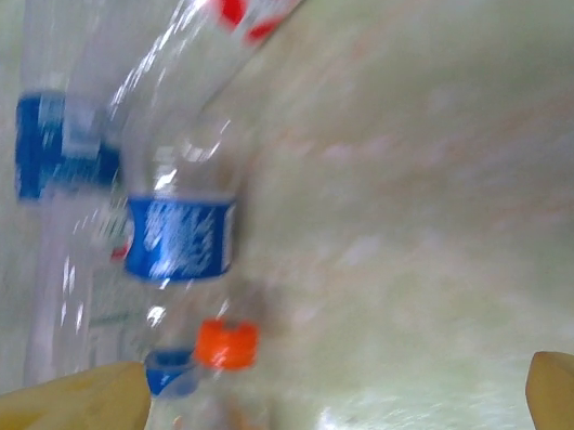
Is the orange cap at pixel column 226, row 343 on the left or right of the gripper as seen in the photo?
left
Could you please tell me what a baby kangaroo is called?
A joey
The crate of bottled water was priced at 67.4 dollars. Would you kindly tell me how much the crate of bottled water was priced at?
The crate of bottled water was priced at 67.4 dollars.
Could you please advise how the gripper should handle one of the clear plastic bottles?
Grip it gently around the middle so that the thin plastic isn't crushed.
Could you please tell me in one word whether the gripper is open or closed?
Open
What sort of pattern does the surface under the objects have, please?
Blurry, marble-like mottling
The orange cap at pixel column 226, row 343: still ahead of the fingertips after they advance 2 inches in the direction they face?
Yes.
